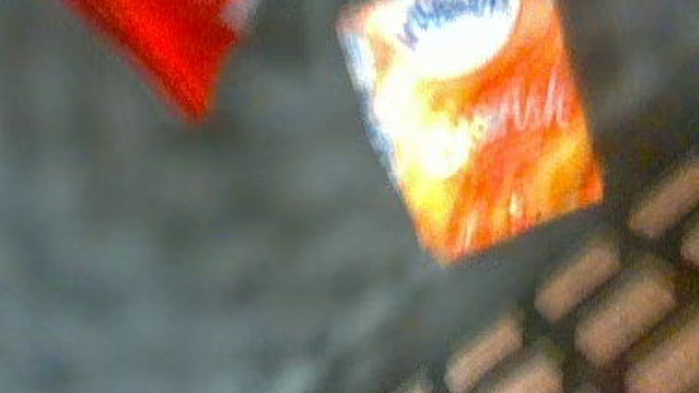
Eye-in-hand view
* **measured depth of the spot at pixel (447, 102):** 0.159 m
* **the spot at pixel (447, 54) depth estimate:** 0.156 m
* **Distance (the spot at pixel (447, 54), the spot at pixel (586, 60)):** 0.058 m
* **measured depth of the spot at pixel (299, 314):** 0.196 m
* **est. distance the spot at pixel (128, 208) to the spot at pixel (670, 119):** 0.170 m
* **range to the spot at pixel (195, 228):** 0.186 m
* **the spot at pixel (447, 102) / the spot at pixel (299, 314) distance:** 0.084 m
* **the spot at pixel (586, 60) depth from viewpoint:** 0.189 m
